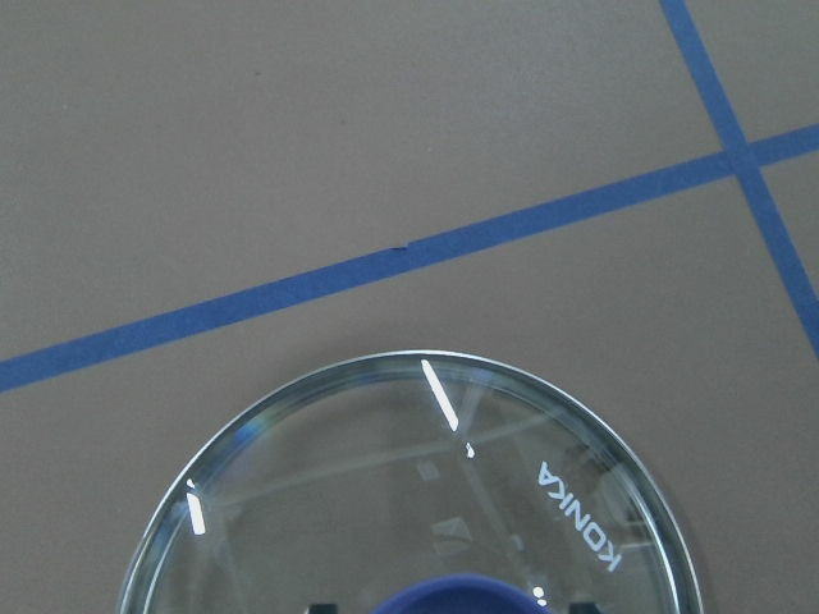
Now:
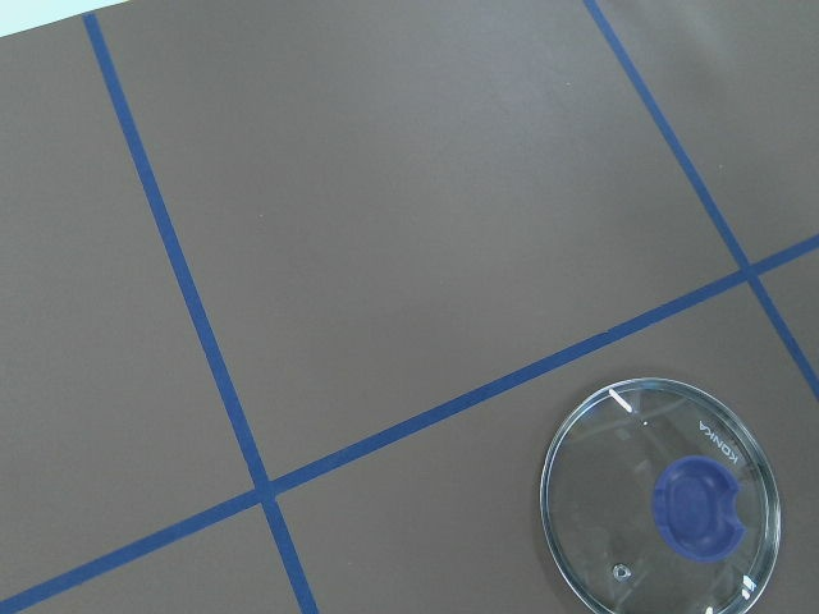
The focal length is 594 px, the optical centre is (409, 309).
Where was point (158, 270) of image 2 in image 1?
out of view
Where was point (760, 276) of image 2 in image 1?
[763, 169]
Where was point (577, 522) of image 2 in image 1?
out of view
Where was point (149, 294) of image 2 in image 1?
out of view
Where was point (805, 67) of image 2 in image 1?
out of view
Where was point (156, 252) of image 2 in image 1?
out of view
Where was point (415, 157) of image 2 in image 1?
out of view
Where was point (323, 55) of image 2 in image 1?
out of view
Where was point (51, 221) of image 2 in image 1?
out of view
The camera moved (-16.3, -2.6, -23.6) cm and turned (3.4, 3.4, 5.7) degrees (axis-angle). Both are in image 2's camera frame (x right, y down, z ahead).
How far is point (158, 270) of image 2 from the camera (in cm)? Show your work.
In image 1: out of view, so can't triangulate
Depth ≈ 42.7 cm
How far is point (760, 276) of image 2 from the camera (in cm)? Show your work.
In image 1: (763, 169)
Lens distortion: small
Without the rotation = (763, 169) rotated by (-3.4, -3.4, -5.7) degrees = (700, 178)
Shift in y = 178 - 276 = -98 px
Pixels from centre = 178 - 309 = -131 px
Depth = (focal length · move down - pixels from centre · move ahead) / shift = (594 · (-2.6) - (-131) · (-23.6)) / (-98) = (-1544.4 - 3091.6) / (-98) = -4636 / (-98) = 47.3 cm
